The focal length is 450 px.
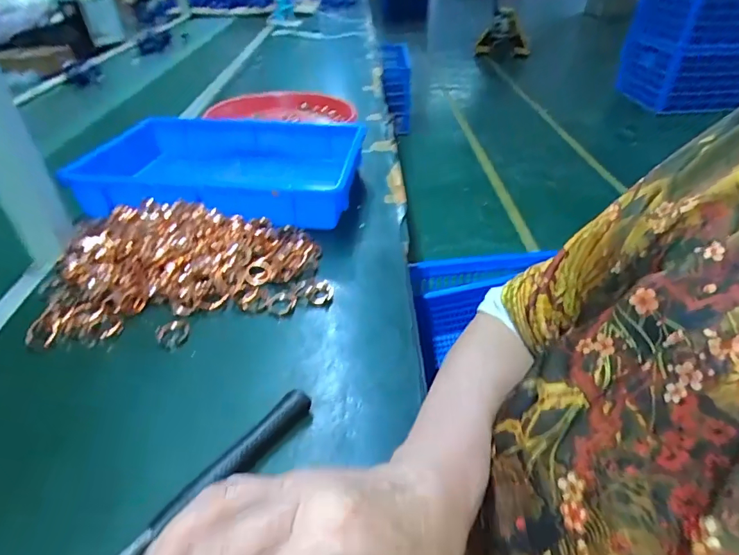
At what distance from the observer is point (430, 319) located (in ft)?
3.345

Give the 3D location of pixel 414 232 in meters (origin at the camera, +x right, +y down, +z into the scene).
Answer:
(0.176, -0.173, 1.747)

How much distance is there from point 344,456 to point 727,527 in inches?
9.36

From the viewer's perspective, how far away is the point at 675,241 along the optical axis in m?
0.213

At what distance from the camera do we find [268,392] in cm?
38.0

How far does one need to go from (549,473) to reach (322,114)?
2.762 ft

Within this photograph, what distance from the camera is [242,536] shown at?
0.540ft

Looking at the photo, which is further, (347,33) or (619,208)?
(347,33)

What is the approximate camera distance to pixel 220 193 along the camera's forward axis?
544 millimetres

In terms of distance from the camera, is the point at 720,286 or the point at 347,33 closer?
the point at 720,286

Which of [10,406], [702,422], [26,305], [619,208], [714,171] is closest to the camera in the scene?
[702,422]

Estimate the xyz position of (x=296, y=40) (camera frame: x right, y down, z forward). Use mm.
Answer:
(-261, -847, 1609)

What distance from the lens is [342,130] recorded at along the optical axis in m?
0.701

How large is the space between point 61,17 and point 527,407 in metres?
1.607

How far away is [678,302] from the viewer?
7.65 inches

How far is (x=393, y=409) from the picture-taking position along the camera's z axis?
36.5 cm

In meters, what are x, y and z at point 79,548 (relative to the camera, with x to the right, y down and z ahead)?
(-0.186, 0.173, 0.288)

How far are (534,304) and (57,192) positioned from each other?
0.531 metres

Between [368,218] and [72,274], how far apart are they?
0.347 meters

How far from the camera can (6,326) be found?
0.406 m

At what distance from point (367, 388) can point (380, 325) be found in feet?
0.254

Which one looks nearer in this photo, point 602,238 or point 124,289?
point 602,238

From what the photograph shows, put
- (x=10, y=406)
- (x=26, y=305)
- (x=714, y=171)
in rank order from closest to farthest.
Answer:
(x=714, y=171) → (x=10, y=406) → (x=26, y=305)
